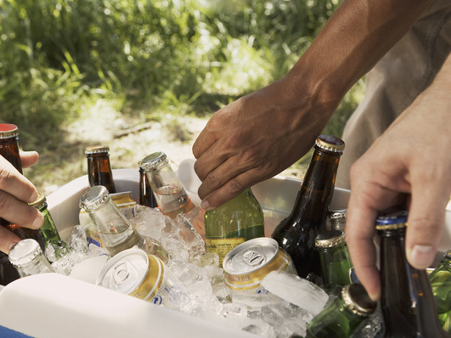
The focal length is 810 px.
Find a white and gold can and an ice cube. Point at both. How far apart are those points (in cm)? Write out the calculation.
White and gold can: at (254, 265), depth: about 77.1 cm
Ice cube: at (295, 290), depth: about 73.9 cm
Gap in the image plane: about 4.1 cm
Depth gap = 77.1 - 73.9 = 3.2 cm
Total distance = sqrt(gap in the image plane^2 + depth gap^2) = sqrt(4.1^2 + 3.2^2) = 5.2 cm
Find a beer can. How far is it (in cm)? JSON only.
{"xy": [141, 278], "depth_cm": 74.6}
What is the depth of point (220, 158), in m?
0.90
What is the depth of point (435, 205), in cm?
62.4
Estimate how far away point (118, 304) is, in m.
0.71
